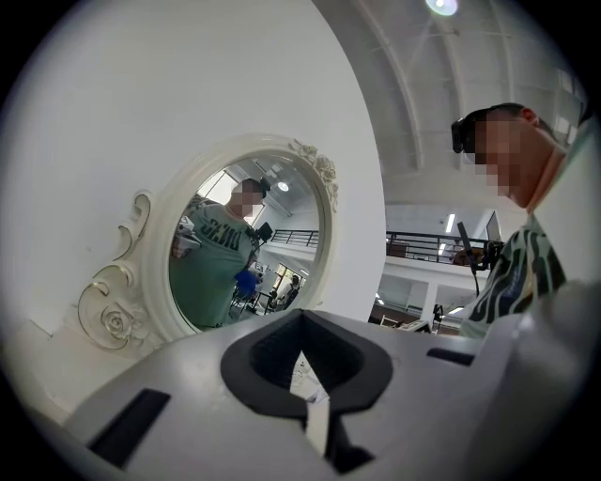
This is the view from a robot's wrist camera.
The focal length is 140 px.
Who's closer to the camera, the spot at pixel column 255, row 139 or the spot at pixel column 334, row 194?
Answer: the spot at pixel column 255, row 139
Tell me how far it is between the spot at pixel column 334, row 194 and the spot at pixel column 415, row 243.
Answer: 4.48 m
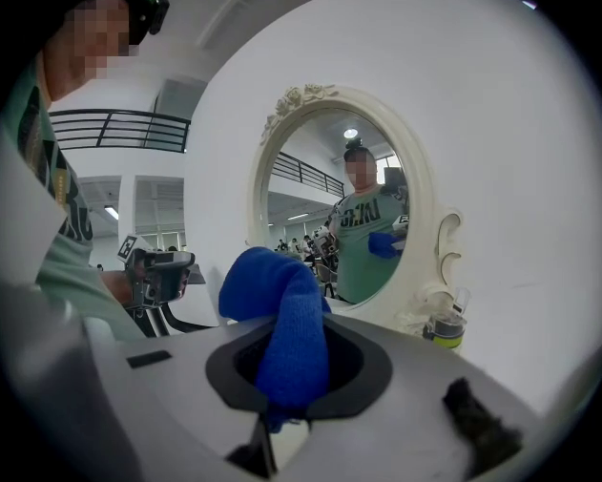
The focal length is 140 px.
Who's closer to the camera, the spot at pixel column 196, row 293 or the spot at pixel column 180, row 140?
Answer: the spot at pixel column 196, row 293
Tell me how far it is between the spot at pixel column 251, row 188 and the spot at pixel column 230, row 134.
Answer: 0.50 m
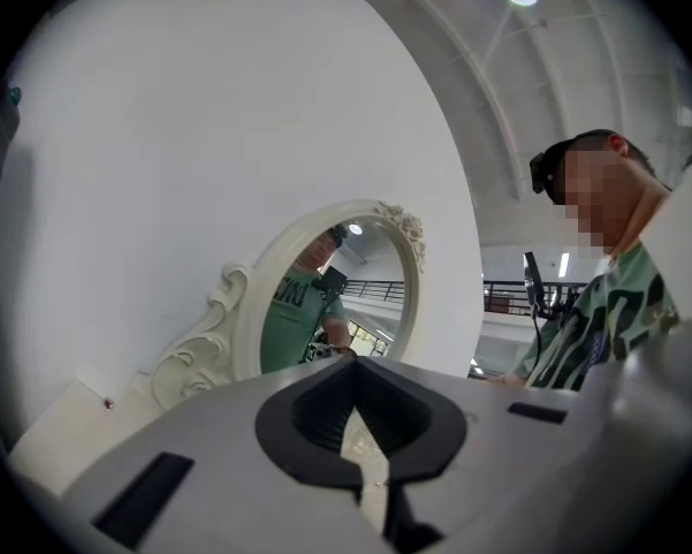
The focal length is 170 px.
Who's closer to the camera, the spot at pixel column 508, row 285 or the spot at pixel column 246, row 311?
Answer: the spot at pixel column 246, row 311
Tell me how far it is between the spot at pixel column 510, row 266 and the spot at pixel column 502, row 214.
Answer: 1.76 m
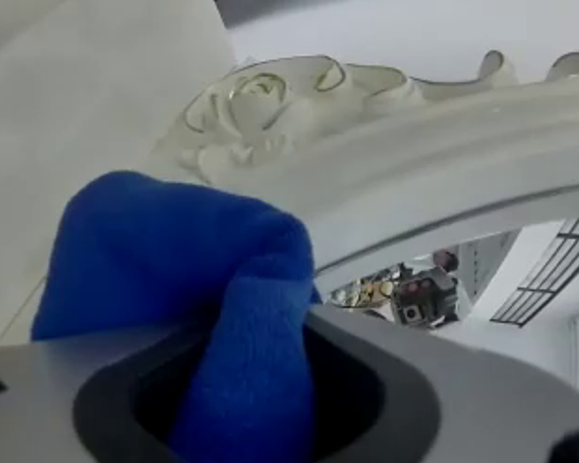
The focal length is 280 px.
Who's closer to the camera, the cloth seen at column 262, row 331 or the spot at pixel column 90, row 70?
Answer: the cloth seen at column 262, row 331
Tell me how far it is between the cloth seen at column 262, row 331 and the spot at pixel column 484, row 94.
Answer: 0.15 m
